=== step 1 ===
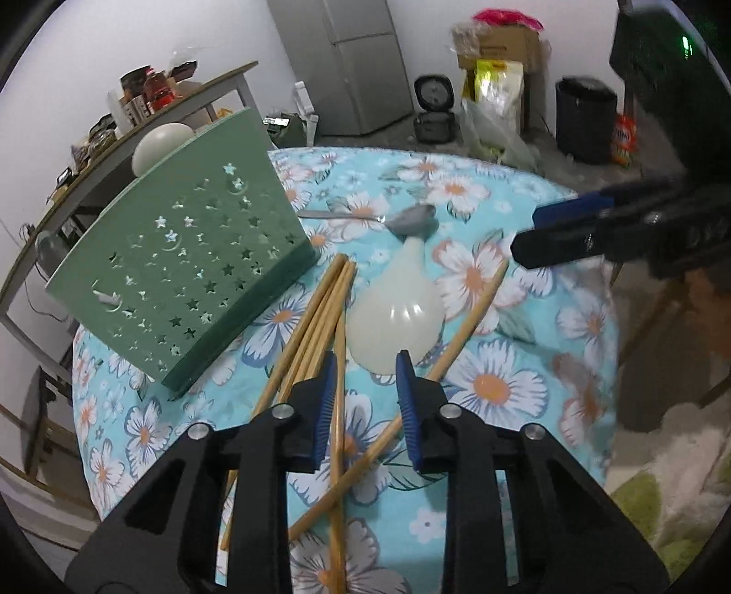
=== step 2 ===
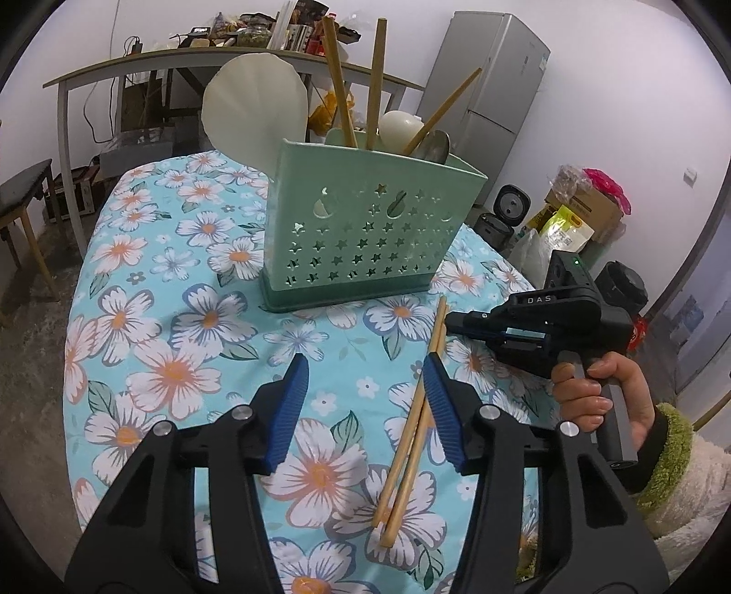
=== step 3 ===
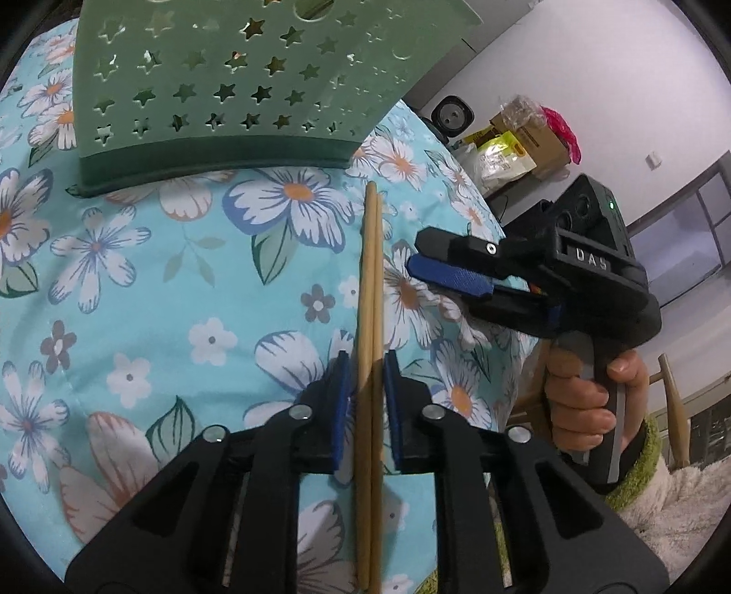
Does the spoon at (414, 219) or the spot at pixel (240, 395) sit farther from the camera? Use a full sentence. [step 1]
Seen from the camera, of the spoon at (414, 219) and the spot at pixel (240, 395) the further one is the spoon at (414, 219).
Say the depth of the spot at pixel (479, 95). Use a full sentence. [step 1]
The camera is separated from the spot at pixel (479, 95) by 117.4 centimeters.
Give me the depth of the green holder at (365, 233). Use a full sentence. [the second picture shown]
The green holder at (365, 233) is at a depth of 21.8 centimeters.
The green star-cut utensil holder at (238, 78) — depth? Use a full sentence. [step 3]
The green star-cut utensil holder at (238, 78) appears at a camera distance of 8.4 centimeters.
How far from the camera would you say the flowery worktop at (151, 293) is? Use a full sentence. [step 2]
The image puts the flowery worktop at (151, 293) at a depth of 18.8 centimeters.
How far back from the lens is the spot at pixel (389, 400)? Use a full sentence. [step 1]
The spot at pixel (389, 400) appears at a camera distance of 14.8 centimeters.
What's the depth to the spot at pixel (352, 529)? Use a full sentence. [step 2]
In camera coordinates, the spot at pixel (352, 529) has a depth of 12.0 centimeters.
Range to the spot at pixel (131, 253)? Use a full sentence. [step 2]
From the lens, the spot at pixel (131, 253) is about 20.5 centimeters away.
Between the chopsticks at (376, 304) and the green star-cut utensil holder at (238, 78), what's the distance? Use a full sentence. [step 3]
The Euclidean distance from the chopsticks at (376, 304) to the green star-cut utensil holder at (238, 78) measures 12.7 centimeters.
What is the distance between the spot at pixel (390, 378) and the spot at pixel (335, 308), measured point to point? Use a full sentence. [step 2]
The distance separating the spot at pixel (390, 378) and the spot at pixel (335, 308) is roughly 7.8 centimeters.
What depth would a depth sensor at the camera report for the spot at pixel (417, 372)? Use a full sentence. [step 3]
The depth at the spot at pixel (417, 372) is 14.2 centimeters.
